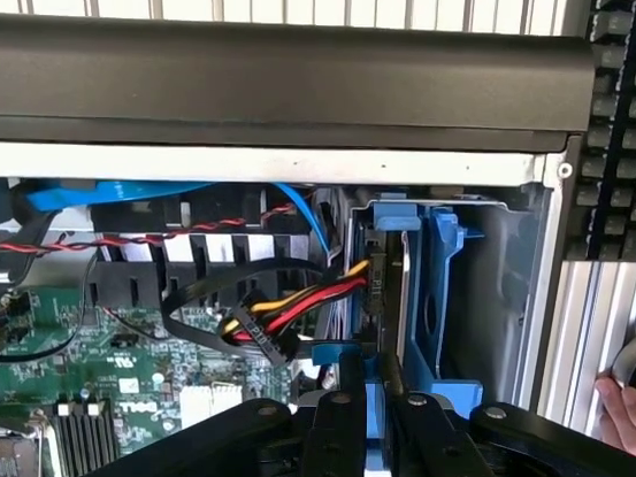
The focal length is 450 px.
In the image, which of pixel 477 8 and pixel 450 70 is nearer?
pixel 450 70

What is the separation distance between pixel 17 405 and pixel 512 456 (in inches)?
14.45

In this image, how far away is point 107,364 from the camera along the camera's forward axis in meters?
0.332

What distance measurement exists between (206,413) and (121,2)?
287 millimetres

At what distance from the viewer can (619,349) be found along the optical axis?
0.364 meters

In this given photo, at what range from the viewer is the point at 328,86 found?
13.9 cm

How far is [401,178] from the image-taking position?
148 millimetres

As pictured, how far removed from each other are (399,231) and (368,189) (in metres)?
0.021

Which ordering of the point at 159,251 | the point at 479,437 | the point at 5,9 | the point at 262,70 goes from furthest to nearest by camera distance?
1. the point at 5,9
2. the point at 159,251
3. the point at 262,70
4. the point at 479,437

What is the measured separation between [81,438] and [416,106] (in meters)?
0.347

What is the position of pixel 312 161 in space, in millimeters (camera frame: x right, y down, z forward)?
(-2, -25, 146)

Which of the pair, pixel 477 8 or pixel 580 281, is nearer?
pixel 477 8

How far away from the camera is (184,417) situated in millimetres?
336

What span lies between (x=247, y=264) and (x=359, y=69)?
0.387 feet

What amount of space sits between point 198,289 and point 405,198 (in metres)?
0.116

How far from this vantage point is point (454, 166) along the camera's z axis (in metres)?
0.147

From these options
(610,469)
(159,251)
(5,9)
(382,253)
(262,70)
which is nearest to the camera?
(610,469)

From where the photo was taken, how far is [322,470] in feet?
0.253

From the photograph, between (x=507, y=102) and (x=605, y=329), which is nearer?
(x=507, y=102)

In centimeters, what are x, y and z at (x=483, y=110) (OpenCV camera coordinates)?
(5.3, -4.1, 14.2)

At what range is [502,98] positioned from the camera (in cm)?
14.1

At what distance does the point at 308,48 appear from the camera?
0.138 meters

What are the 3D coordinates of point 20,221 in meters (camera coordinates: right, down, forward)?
(-0.115, -0.007, 0.177)
